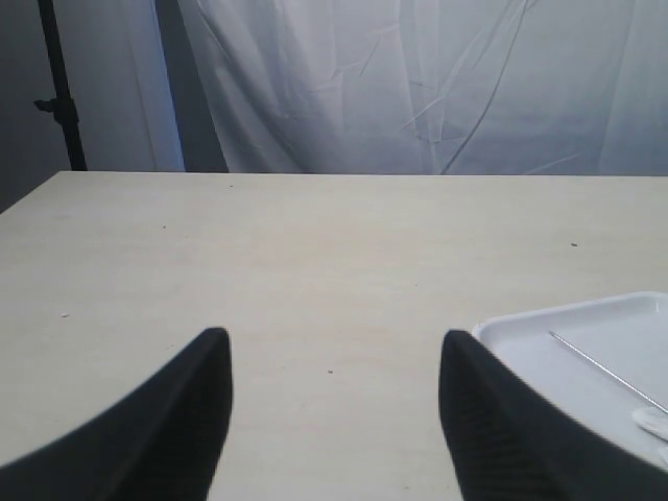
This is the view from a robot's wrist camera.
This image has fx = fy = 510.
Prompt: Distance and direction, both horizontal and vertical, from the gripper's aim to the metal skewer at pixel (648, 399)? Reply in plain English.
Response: 20.6 cm right and 15.4 cm down.

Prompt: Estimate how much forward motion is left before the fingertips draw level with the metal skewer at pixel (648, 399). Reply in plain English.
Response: Around 17.9 cm to go.

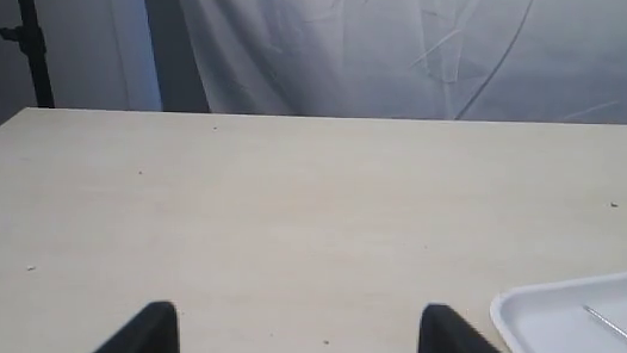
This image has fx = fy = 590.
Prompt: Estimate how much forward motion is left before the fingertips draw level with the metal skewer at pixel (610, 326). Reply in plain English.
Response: Around 22.0 cm to go.

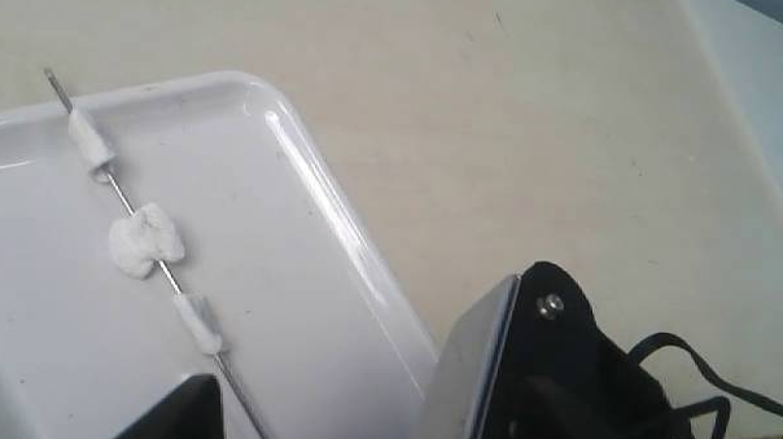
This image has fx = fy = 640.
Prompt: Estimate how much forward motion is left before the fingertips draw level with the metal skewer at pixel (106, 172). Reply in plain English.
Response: Around 15.5 cm to go.

